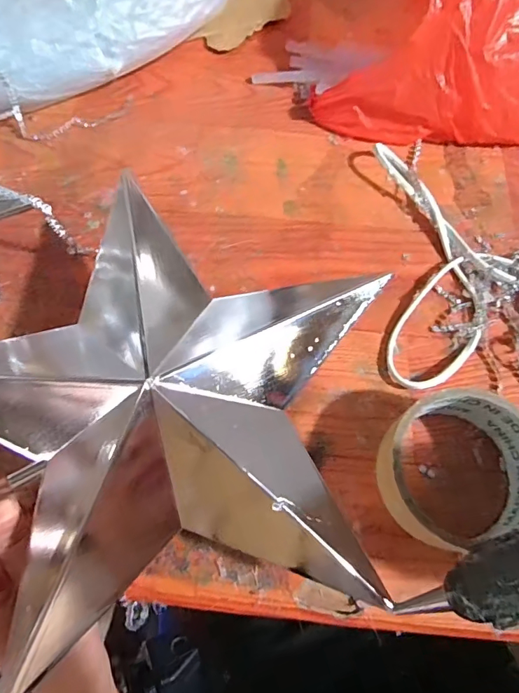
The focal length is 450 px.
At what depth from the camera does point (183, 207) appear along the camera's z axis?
35.8 centimetres

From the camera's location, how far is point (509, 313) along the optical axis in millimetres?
314

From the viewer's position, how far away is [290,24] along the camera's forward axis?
17.11 inches

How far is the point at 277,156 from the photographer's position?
37.4 centimetres

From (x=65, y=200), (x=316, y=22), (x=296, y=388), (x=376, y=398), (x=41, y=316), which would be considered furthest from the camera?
(x=316, y=22)

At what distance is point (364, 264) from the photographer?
337 millimetres

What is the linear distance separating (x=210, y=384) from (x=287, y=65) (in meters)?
0.342

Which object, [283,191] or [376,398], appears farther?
[283,191]

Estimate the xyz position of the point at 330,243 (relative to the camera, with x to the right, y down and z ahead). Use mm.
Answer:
(54, -77, 342)

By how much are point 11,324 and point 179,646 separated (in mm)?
245

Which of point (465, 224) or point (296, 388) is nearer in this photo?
point (296, 388)

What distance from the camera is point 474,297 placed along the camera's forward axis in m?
0.316

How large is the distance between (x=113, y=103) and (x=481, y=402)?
379 mm

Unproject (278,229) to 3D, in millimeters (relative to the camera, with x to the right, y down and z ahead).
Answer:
(15, -88, 345)

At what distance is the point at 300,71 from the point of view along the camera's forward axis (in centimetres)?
40.5

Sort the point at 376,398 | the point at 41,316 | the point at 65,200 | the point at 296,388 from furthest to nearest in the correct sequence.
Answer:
the point at 65,200, the point at 41,316, the point at 376,398, the point at 296,388

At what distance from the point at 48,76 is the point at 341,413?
0.349m

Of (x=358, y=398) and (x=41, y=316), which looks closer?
(x=358, y=398)

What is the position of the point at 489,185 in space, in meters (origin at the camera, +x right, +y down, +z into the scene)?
(0.185, -0.129, 0.364)

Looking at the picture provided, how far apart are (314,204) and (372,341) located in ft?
0.397

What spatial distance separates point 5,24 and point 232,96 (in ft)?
0.579

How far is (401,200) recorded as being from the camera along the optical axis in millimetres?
357

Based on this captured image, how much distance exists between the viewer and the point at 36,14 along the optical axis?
35.3cm
